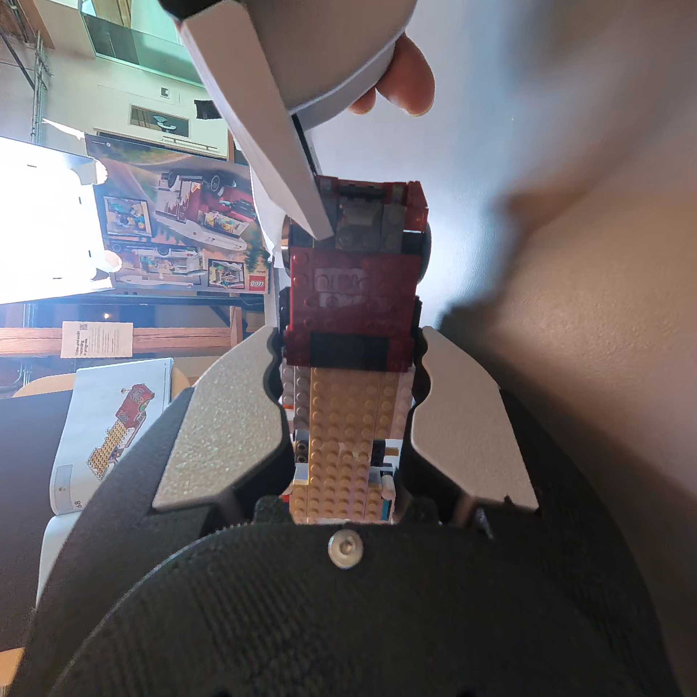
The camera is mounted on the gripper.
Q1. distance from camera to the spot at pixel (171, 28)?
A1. About 406.7 cm from the camera.

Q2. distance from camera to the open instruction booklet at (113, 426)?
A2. About 39.0 cm from the camera.

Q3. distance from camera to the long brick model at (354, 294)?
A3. About 11.3 cm from the camera.

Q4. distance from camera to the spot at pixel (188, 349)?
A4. About 250.1 cm from the camera.

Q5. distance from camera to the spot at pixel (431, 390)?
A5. About 9.0 cm from the camera.

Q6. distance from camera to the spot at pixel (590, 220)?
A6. About 8.1 cm from the camera.

